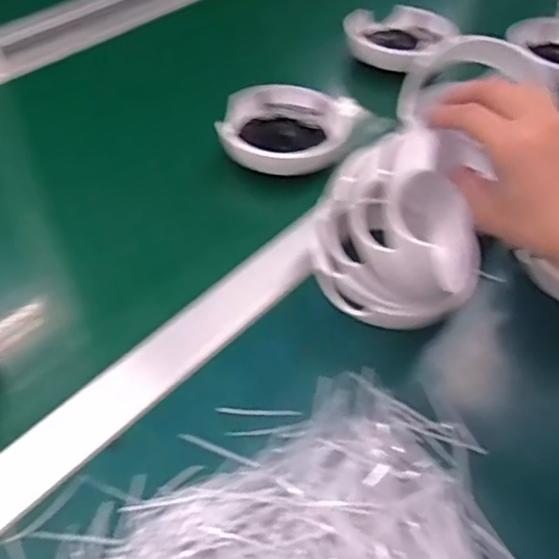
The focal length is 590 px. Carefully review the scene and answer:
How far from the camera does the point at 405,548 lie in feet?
1.144

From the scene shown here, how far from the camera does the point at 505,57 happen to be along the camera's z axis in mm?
471

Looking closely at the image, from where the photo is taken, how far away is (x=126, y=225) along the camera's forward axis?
73.8 centimetres

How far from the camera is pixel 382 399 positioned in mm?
410

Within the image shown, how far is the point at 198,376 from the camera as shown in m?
0.426

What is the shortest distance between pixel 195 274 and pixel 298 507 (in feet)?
1.322

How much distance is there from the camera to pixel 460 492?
37.3 centimetres

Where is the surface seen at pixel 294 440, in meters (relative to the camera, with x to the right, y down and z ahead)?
(0.008, 0.099, 0.382)

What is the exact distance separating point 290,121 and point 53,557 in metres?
0.421

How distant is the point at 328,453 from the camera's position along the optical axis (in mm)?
380

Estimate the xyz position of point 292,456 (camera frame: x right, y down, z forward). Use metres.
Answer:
(0.007, 0.107, 0.375)

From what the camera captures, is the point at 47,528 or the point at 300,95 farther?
the point at 300,95

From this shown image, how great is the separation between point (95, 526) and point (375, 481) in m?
0.164

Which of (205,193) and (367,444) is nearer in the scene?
(367,444)

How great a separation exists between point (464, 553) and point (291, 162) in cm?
32.7

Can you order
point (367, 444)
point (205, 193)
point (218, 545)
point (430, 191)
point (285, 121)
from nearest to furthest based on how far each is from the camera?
point (218, 545) → point (367, 444) → point (430, 191) → point (285, 121) → point (205, 193)

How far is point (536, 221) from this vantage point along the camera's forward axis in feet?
1.076

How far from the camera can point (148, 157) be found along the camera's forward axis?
2.318 ft

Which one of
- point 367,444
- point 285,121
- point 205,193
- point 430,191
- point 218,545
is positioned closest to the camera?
point 218,545

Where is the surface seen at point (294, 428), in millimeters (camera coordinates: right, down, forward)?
(8, 94, 389)

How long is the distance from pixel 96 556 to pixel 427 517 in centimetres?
18.7

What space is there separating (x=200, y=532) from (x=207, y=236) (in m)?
0.407
